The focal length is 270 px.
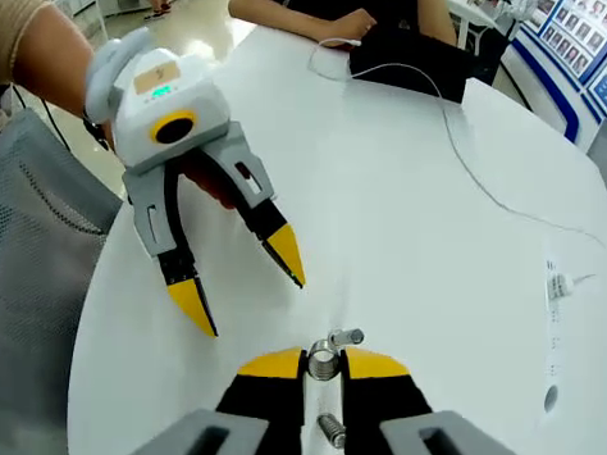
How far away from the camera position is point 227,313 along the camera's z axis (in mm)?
225

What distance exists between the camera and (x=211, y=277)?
0.779 ft

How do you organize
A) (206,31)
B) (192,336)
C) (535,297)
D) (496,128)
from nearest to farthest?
(192,336) → (535,297) → (496,128) → (206,31)

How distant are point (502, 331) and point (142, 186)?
0.387m

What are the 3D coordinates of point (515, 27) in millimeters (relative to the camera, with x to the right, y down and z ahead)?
(1642, -1597, 1179)

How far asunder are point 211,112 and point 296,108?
22.9 cm

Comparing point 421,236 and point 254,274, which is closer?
point 254,274

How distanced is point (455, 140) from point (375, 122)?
0.140 metres

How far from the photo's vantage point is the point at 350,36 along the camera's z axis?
1.323 feet

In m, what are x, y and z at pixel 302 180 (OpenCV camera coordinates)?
(-0.001, -0.052, 0.295)

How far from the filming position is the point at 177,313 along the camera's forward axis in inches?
8.60

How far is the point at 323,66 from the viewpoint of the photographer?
1.322 feet

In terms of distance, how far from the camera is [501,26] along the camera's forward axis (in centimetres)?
121.9

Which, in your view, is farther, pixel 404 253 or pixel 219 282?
pixel 404 253

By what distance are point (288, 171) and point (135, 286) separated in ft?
0.671

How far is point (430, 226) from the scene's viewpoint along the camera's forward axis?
29.1cm

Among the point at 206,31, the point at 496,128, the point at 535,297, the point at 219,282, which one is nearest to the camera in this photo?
the point at 219,282

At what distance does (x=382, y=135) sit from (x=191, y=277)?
0.298 metres

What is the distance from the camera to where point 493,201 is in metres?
0.324

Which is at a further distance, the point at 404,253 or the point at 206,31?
the point at 206,31

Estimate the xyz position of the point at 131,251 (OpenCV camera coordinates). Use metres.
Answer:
(-0.176, 0.025, 0.235)

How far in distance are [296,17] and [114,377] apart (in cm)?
63.2

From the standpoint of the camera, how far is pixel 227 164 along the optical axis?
0.586 ft
